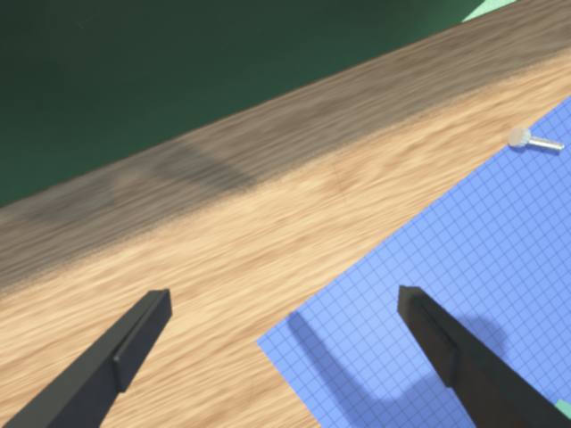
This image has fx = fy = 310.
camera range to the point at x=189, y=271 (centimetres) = 21.5
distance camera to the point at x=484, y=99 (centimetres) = 23.7
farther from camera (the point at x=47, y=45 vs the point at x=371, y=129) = point at x=47, y=45
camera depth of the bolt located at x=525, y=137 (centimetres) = 22.5
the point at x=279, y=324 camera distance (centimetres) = 22.2
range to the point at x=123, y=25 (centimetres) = 35.2
